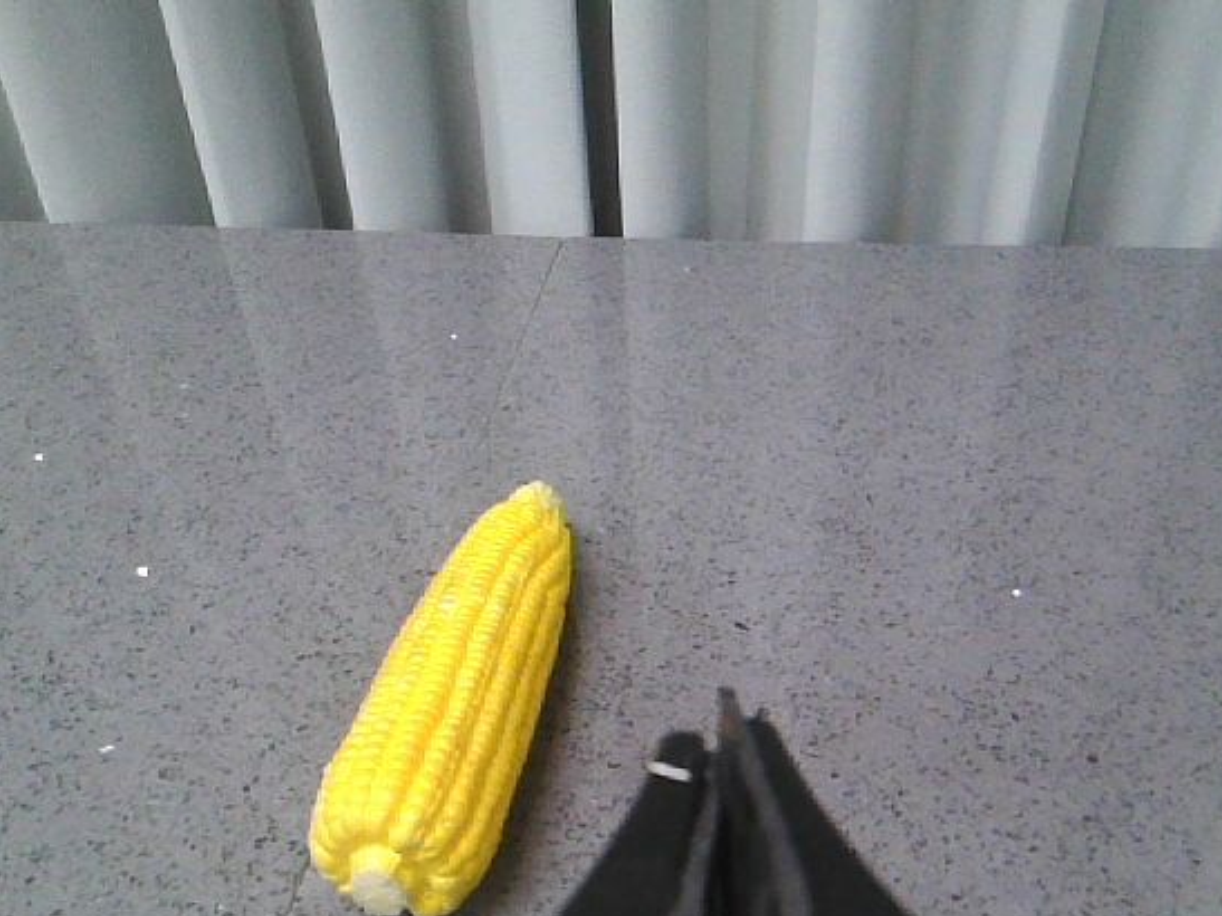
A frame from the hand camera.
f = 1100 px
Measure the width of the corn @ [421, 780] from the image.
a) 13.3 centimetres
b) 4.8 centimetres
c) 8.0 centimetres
b
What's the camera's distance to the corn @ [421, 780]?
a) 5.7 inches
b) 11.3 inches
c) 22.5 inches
b
